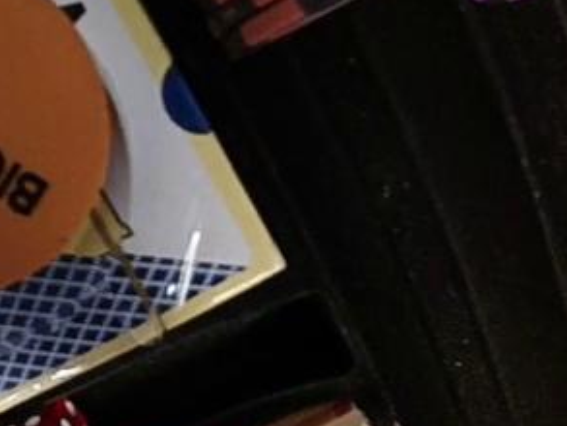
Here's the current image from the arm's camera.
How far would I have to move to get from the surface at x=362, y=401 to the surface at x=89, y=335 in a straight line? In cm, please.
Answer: Roughly 5.4 cm
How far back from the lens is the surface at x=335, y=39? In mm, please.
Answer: Roughly 117 mm
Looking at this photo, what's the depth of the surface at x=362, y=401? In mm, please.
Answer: Roughly 125 mm
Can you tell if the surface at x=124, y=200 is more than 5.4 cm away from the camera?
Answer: Yes
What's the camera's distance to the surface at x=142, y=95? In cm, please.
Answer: Roughly 9.8 cm
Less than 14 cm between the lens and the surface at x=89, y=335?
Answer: Yes
